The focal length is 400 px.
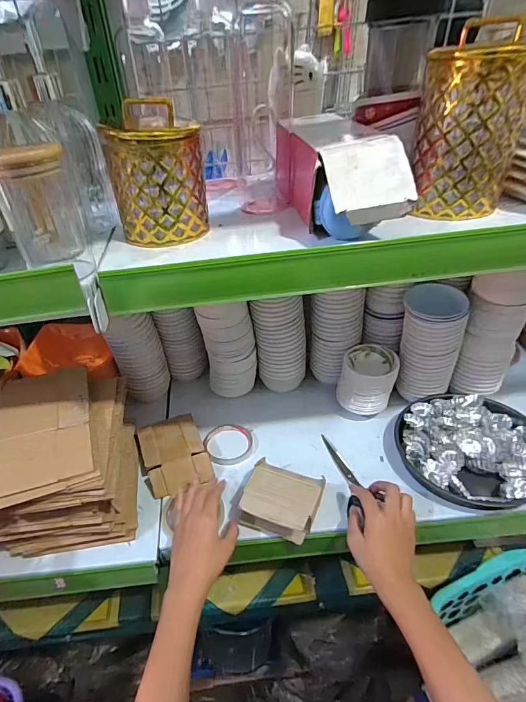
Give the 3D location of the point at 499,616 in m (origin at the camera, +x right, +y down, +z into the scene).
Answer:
(0.351, 0.400, 0.572)

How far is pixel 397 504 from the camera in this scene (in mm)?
501

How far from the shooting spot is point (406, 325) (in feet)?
2.23

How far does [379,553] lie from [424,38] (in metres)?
0.61

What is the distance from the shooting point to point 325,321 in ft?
2.35

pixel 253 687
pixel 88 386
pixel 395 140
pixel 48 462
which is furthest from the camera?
pixel 253 687

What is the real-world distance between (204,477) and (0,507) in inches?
11.02

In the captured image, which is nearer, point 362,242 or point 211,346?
point 362,242

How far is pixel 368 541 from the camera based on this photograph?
474 millimetres

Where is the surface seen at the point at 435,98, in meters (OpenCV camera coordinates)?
(0.161, -0.236, 0.433)

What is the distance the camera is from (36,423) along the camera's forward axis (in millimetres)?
491

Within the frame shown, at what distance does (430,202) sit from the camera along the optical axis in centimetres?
46.6

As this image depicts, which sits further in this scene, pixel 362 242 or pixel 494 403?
pixel 494 403

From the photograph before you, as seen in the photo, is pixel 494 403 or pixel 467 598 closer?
pixel 467 598

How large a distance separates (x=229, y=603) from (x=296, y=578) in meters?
0.12

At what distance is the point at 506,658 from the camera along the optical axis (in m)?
0.54

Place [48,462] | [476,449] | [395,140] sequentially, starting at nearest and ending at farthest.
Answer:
[395,140]
[48,462]
[476,449]

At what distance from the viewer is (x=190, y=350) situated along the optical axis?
74.2 cm

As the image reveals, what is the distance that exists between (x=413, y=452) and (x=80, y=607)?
0.59 m

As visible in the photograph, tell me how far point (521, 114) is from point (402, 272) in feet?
0.55

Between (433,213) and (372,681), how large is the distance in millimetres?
1103

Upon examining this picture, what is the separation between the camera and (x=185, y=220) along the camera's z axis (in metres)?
0.44

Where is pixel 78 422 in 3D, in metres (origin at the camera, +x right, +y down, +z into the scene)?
(-0.245, 0.097, 0.495)
